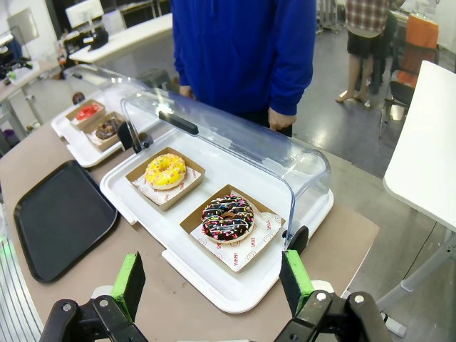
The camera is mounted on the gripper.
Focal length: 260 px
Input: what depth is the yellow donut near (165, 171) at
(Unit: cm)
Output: about 54.8 cm
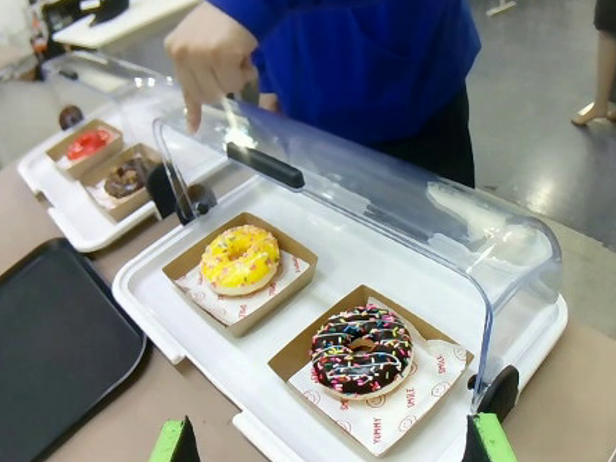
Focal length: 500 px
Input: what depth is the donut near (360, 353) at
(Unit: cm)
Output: about 44.5 cm
